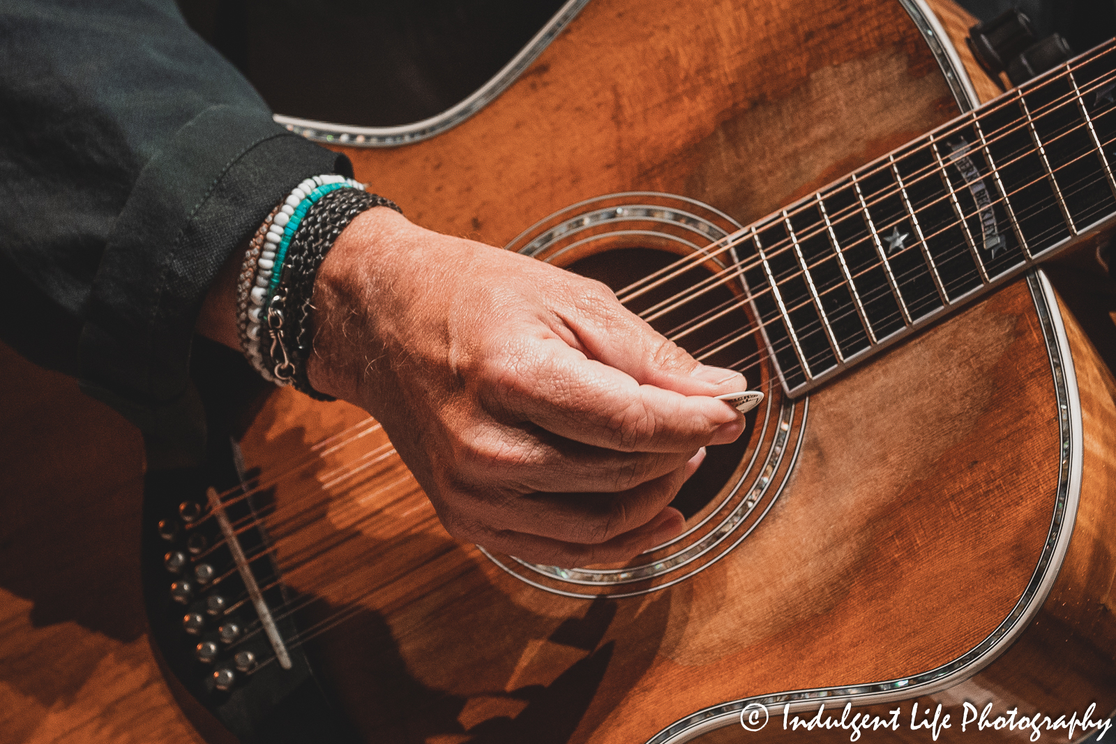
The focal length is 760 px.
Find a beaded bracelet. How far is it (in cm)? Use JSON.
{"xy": [293, 275], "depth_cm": 26.2}
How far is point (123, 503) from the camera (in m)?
0.311
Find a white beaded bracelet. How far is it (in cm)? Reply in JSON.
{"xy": [270, 267], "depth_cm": 26.3}
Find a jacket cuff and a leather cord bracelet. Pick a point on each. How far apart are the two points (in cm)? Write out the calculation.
Jacket cuff: pixel (184, 247), depth: about 25.5 cm
Leather cord bracelet: pixel (301, 284), depth: about 26.3 cm
Gap in the image plane: about 3.8 cm
Depth gap = 26.3 - 25.5 = 0.8 cm
Distance = sqrt(gap in the image plane^2 + depth gap^2) = sqrt(3.8^2 + 0.8^2) = 3.9 cm
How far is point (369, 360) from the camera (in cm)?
25.8
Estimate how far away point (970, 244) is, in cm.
27.5
